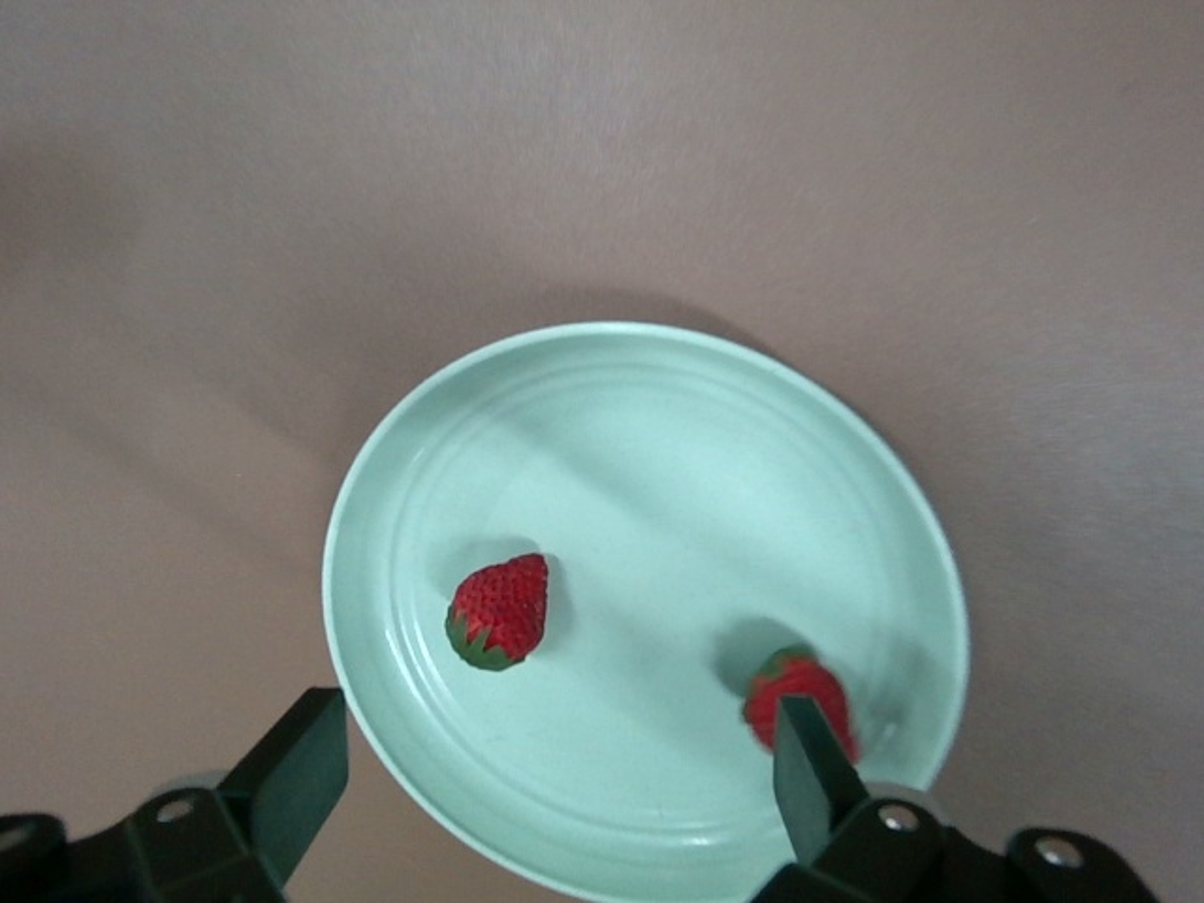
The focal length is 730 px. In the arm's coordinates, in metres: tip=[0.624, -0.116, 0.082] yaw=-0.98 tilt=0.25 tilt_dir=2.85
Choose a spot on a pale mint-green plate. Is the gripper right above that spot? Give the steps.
Pale mint-green plate: at (717, 512)
Going straight down, the gripper lands at: (623, 590)
Offset right in the picture: about 0.030 m
Offset up in the picture: about 0.029 m
Picture right, in the arm's axes = (cos(yaw), sin(yaw)) = (cos(-0.98), sin(-0.98)) = (0.557, -0.830)
Picture up, in the arm's axes = (-sin(yaw), cos(yaw)) = (0.830, 0.557)
Move = offset right * picture right + offset up * picture up = 0.030 * (0.557, -0.830) + 0.029 * (0.830, 0.557) = (0.041, -0.009) m
Goal = tip + move = (0.624, -0.116) + (0.041, -0.009) = (0.665, -0.125) m
Length of the move = sqrt(0.041^2 + (-0.009)^2) = 0.042 m
Lined up (within 0.02 m)? 0.042 >= 0.02, so no
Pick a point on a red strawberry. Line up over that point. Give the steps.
Red strawberry: at (499, 606)
Going straight down, the gripper lands at: (623, 590)
Offset right in the picture: about -0.035 m
Offset up in the picture: about 0.001 m
Picture right, in the arm's axes = (cos(yaw), sin(yaw)) = (cos(-0.98), sin(-0.98)) = (0.557, -0.830)
Picture up, in the arm's axes = (-sin(yaw), cos(yaw)) = (0.830, 0.557)
Move = offset right * picture right + offset up * picture up = -0.035 * (0.557, -0.830) + 0.001 * (0.830, 0.557) = (-0.019, 0.030) m
Goal = tip + move = (0.624, -0.116) + (-0.019, 0.030) = (0.605, -0.086) m
Length of the move = sqrt((-0.019)^2 + 0.030^2) = 0.036 m
Lined up before the move (within 0.02 m)? 0.036 >= 0.02, so no
